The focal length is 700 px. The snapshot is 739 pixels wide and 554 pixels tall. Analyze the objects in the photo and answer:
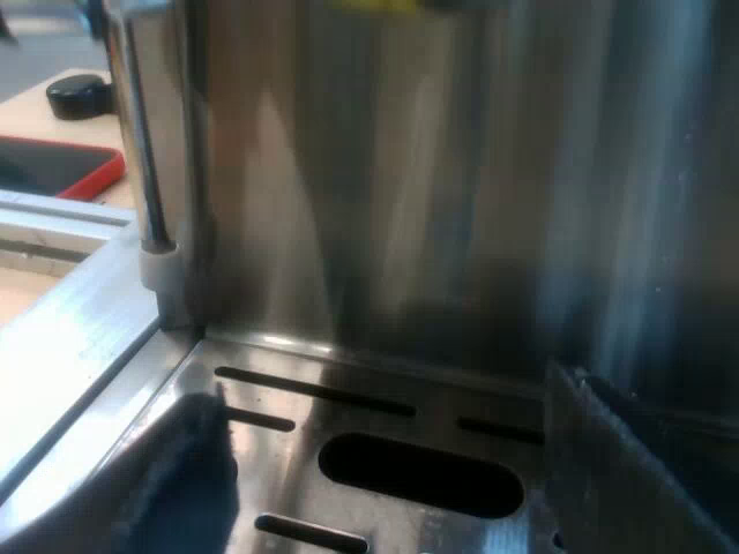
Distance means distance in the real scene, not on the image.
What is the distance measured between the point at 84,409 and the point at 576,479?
0.176 meters

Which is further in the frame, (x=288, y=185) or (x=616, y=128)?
(x=288, y=185)

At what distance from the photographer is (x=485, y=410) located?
214mm

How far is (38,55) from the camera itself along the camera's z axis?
698mm

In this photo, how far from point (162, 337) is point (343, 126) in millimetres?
111

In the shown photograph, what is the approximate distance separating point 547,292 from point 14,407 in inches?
6.75

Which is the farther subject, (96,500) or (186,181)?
(186,181)

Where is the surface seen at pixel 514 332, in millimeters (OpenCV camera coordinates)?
(41, 13, 214)

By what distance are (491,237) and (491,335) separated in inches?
1.34

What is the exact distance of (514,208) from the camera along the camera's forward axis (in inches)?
7.57

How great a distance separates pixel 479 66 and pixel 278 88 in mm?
55

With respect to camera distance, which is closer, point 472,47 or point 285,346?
point 472,47

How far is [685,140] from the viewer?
6.82 inches

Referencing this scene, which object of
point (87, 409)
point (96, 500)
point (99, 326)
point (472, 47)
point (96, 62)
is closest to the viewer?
point (96, 500)

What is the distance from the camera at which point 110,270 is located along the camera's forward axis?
0.956 feet

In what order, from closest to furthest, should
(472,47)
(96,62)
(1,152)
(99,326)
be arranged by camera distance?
(472,47) < (99,326) < (1,152) < (96,62)

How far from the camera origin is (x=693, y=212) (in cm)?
18.2

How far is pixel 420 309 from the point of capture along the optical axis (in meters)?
0.219

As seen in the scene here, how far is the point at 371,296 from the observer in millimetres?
222

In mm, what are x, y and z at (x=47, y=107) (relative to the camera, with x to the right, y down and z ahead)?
(-271, -148, 581)

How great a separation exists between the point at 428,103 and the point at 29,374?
163mm

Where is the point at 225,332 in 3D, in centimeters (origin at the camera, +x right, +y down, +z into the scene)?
(-5.4, 1.5, 24.6)

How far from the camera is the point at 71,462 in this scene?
8.15 inches
